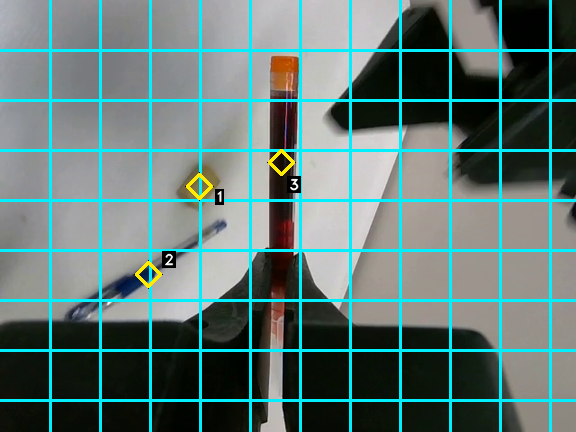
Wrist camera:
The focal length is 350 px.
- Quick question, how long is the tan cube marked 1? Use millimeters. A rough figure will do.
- 35 millimetres
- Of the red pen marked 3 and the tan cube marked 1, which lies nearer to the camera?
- the red pen
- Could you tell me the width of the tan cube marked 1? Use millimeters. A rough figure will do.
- 24 millimetres
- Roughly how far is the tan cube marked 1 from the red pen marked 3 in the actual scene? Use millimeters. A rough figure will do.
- 174 millimetres
